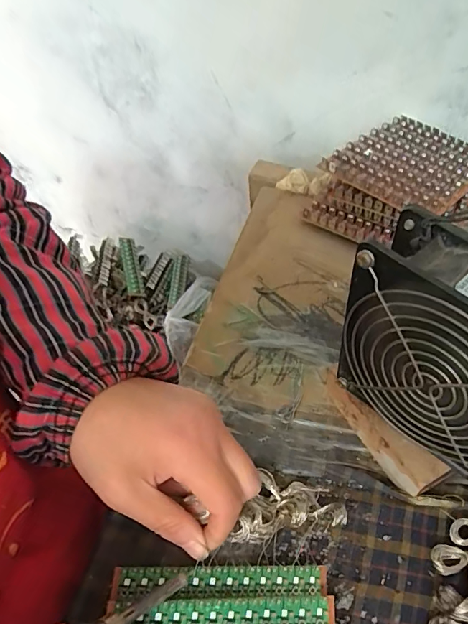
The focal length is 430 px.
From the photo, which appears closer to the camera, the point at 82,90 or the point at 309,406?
the point at 309,406

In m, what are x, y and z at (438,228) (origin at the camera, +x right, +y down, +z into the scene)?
(0.099, -0.037, 0.202)

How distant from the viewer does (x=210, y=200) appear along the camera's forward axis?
69.8cm

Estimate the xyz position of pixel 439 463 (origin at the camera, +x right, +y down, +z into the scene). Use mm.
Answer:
(130, 95, 236)

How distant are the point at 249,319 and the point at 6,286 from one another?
0.172m

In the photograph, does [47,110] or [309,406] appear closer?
[309,406]

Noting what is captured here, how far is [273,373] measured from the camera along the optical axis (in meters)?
0.343

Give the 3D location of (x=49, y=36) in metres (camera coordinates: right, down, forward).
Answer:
(-0.189, -0.289, 0.615)

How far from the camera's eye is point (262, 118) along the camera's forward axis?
582mm

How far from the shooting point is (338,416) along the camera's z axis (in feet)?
1.016

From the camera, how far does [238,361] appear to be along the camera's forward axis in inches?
13.95

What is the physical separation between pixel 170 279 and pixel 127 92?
24.3 cm

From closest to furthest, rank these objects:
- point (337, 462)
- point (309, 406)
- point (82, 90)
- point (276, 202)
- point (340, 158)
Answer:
point (337, 462), point (309, 406), point (340, 158), point (276, 202), point (82, 90)

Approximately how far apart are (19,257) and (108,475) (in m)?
0.162

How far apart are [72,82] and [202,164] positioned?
16.6cm

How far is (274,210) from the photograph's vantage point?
0.475 metres

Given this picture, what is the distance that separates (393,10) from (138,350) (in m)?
0.412

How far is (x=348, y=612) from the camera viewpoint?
21.8cm

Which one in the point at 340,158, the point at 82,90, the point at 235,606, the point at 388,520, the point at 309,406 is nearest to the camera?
the point at 235,606

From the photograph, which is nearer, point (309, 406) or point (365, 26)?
point (309, 406)

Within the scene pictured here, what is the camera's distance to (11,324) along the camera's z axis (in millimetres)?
274

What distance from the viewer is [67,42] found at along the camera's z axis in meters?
0.612

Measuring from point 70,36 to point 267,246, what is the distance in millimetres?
349
